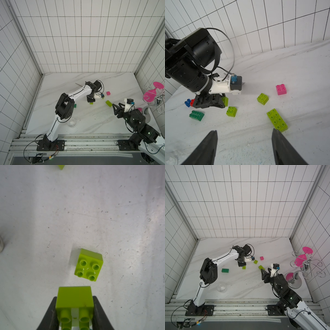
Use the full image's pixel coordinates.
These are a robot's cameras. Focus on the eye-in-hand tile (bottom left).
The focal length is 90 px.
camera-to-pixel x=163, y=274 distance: 13cm
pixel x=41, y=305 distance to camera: 17cm
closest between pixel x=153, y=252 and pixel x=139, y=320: pixel x=153, y=252
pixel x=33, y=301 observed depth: 17cm
